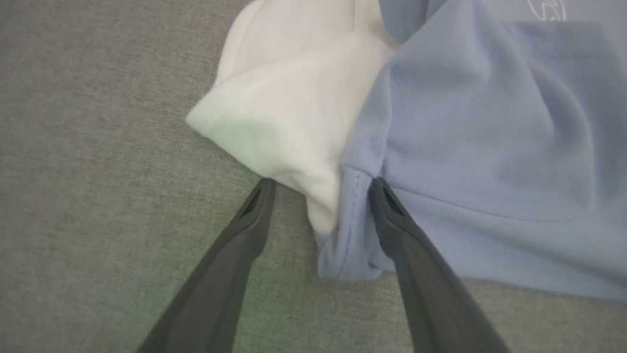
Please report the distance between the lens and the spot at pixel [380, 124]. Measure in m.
0.110m
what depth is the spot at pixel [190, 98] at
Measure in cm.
10.9cm
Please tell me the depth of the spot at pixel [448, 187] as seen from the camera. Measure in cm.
11.6cm
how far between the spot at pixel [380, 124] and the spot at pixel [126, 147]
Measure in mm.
110mm
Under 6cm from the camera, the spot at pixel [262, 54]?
no
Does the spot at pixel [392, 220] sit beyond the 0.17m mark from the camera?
no
